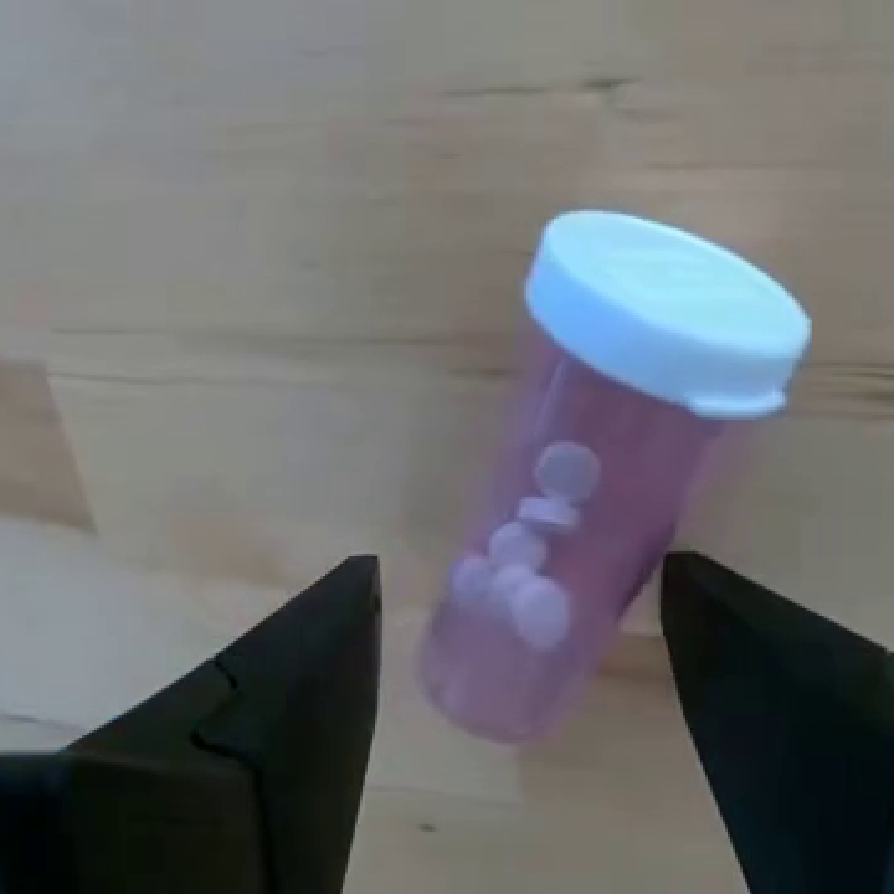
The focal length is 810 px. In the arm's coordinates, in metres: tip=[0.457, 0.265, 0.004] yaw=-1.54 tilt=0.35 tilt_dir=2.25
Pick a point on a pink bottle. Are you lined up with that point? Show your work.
Pink bottle: pixel (582, 507)
Where the gripper would land: (537, 585)
Offset right in the image ≈ 0.007 m
Offset up in the image ≈ 0.022 m
Image right, in the arm's axes = (cos(yaw), sin(yaw)) = (cos(-1.54), sin(-1.54)) = (0.031, -1.000)
Image up, in the arm's axes = (-sin(yaw), cos(yaw)) = (1.000, 0.031)
Move = offset right * image right + offset up * image up = 0.007 * (0.031, -1.000) + 0.022 * (1.000, 0.031) = (0.022, -0.006) m
Target = tip + move = (0.457, 0.265) + (0.022, -0.006) = (0.479, 0.259) m
Length of the move = sqrt(0.022^2 + (-0.006)^2) = 0.023 m
Lined up (within 0.02 m)? 0.023 >= 0.02, so no
